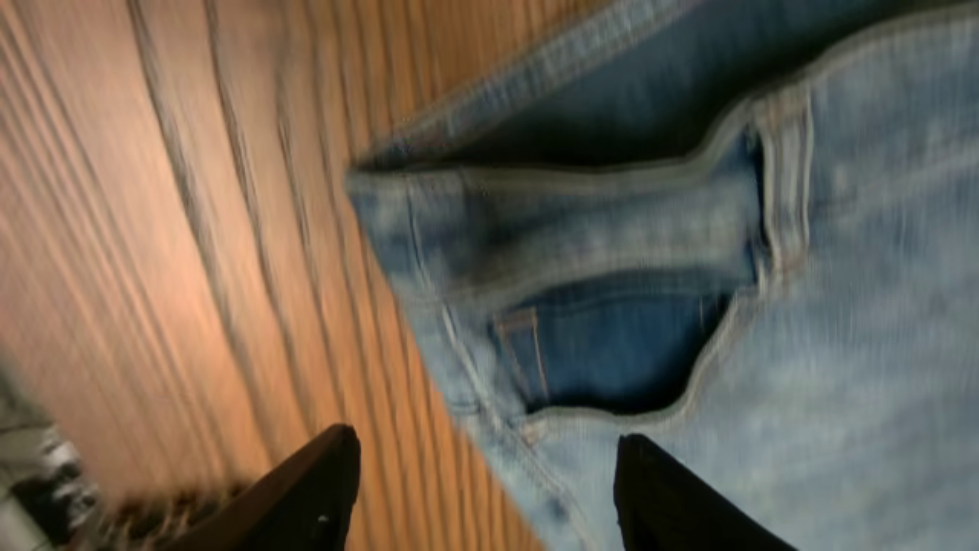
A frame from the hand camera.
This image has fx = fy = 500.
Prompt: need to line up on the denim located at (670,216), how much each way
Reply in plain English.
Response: Depth aside, aligning with the denim located at (670,216) needs a move of 55 millimetres right and 23 millimetres up.

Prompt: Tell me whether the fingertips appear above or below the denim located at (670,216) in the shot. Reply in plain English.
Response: In the shot, the fingertips are below the denim located at (670,216).

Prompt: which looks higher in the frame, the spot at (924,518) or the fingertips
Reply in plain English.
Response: The fingertips are higher in the frame.

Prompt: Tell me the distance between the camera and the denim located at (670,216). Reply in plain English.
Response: The distance from the camera to the denim located at (670,216) is 149 millimetres.

